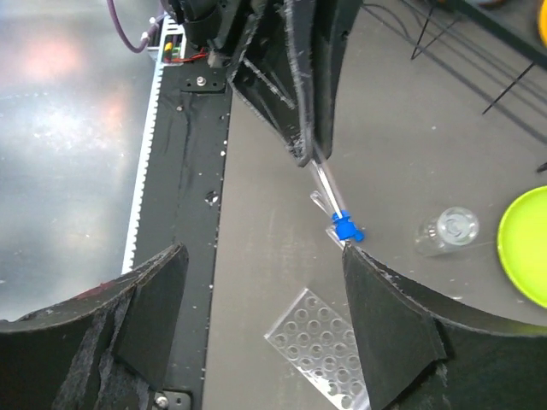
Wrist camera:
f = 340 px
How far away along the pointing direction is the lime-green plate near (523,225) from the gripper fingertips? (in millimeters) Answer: Still 160 millimeters.
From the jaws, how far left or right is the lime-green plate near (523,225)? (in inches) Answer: 12.1 inches to the right.
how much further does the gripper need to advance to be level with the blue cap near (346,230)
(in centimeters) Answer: Approx. 4.1 centimeters.
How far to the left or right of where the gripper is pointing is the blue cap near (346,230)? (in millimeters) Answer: That's 49 millimeters to the right.
